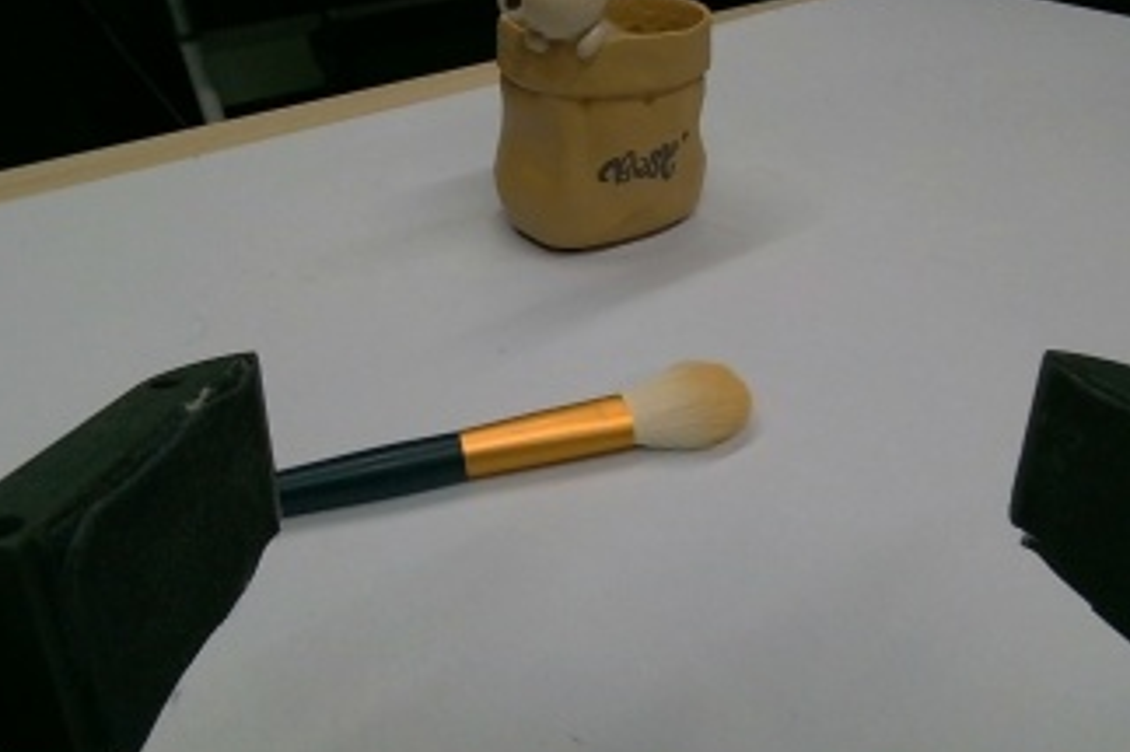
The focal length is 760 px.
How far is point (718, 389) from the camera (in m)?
0.21
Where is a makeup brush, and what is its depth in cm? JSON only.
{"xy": [526, 438], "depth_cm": 19.9}
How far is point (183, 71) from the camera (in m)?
1.42
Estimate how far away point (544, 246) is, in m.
0.29
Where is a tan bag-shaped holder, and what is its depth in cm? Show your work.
Pixel: (603, 124)
Edges: (503, 117), (699, 122)
Span in pixels = √((699 - 503)² + (122 - 117)²) = 196 px
Real span ≈ 7.2 cm
Distance = focal length · real span / span in pixels = 760 · 7.2 / 196 = 27.9 cm
